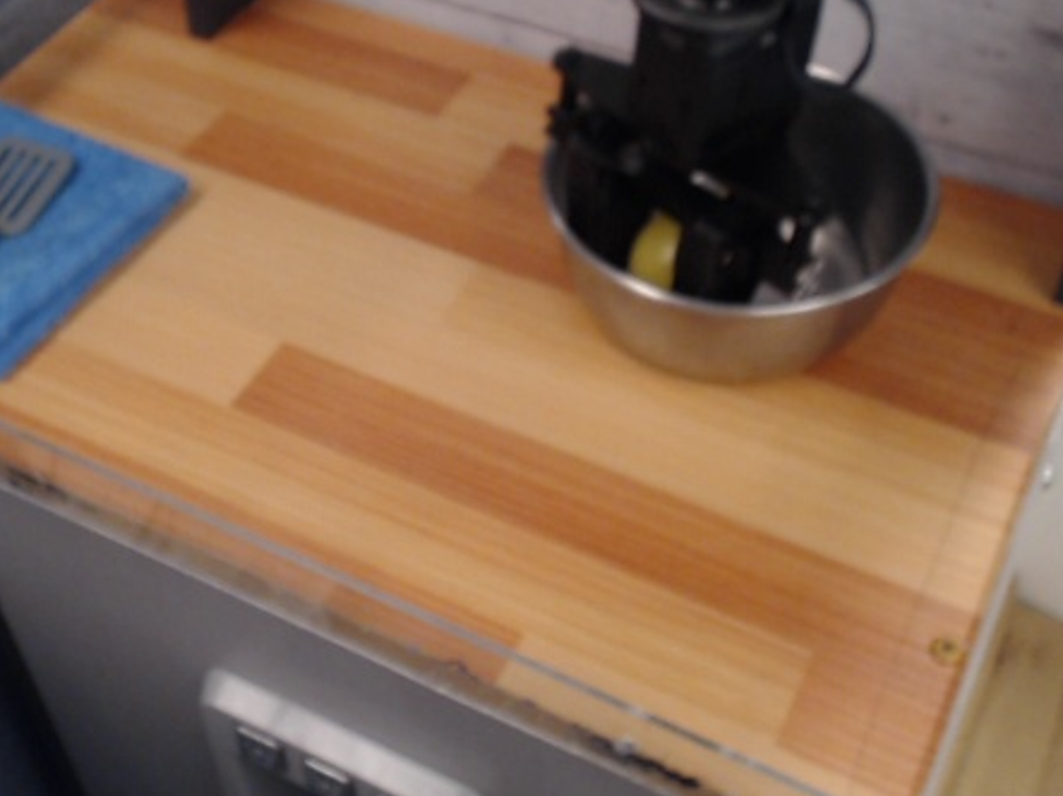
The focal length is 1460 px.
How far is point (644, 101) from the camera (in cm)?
40.8
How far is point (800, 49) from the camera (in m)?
0.408
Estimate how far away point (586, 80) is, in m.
0.432
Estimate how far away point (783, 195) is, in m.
0.393
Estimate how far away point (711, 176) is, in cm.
40.1
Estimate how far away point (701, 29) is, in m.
0.373
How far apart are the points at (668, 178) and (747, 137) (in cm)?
2.7
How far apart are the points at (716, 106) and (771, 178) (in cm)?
2.5
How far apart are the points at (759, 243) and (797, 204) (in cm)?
2.0
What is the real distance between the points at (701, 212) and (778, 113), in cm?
3.6
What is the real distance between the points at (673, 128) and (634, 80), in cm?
1.8
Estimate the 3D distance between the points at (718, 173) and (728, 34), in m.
0.042
